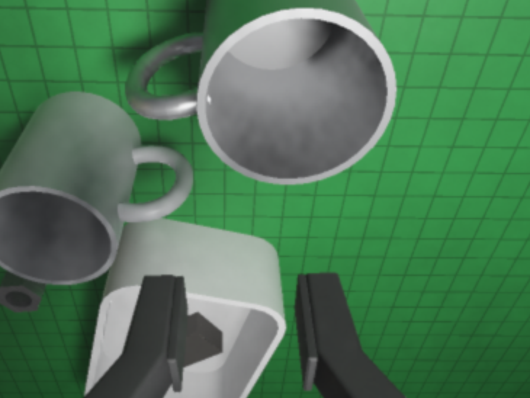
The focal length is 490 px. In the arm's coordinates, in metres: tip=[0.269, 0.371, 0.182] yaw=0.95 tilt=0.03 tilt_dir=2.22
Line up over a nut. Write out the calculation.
Nut: pixel (19, 298)
Where the gripper would land: (234, 30)
Offset right in the picture: about -0.180 m
Offset up in the picture: about -0.217 m
Picture right, in the arm's axes = (cos(yaw), sin(yaw)) = (cos(0.95), sin(0.95)) = (0.582, 0.813)
Picture up, in the arm's axes = (-sin(yaw), cos(yaw)) = (-0.813, 0.582)
Move = offset right * picture right + offset up * picture up = -0.180 * (0.582, 0.813) + (-0.217) * (-0.813, 0.582) = (0.072, -0.273) m
Target = tip + move = (0.269, 0.371) + (0.072, -0.273) = (0.341, 0.098) m
Length of the move = sqrt(0.072^2 + (-0.273)^2) = 0.282 m
Lined up before the move (within 0.02 m)? 0.282 >= 0.02, so no
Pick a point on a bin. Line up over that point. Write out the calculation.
Bin: pixel (212, 278)
Where the gripper would land: (234, 30)
Offset right in the picture: about -0.018 m
Offset up in the picture: about -0.152 m
Picture right, in the arm's axes = (cos(yaw), sin(yaw)) = (cos(0.95), sin(0.95)) = (0.582, 0.813)
Picture up, in the arm's axes = (-sin(yaw), cos(yaw)) = (-0.813, 0.582)
Move = offset right * picture right + offset up * picture up = -0.018 * (0.582, 0.813) + (-0.152) * (-0.813, 0.582) = (0.113, -0.103) m
Target = tip + move = (0.269, 0.371) + (0.113, -0.103) = (0.382, 0.268) m
Length of the move = sqrt(0.113^2 + (-0.103)^2) = 0.153 m
Lined up before the move (within 0.02 m)? 0.153 >= 0.02, so no
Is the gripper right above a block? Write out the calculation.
Block: pixel (202, 339)
Where the gripper would land: (234, 30)
Offset right in the picture: about -0.032 m
Offset up in the picture: about -0.256 m
Picture right, in the arm's axes = (cos(yaw), sin(yaw)) = (cos(0.95), sin(0.95)) = (0.582, 0.813)
Picture up, in the arm's axes = (-sin(yaw), cos(yaw)) = (-0.813, 0.582)
Move = offset right * picture right + offset up * picture up = -0.032 * (0.582, 0.813) + (-0.256) * (-0.813, 0.582) = (0.190, -0.175) m
Target = tip + move = (0.269, 0.371) + (0.190, -0.175) = (0.459, 0.196) m
Length of the move = sqrt(0.190^2 + (-0.175)^2) = 0.258 m
Lined up (within 0.02 m)? 0.258 >= 0.02, so no
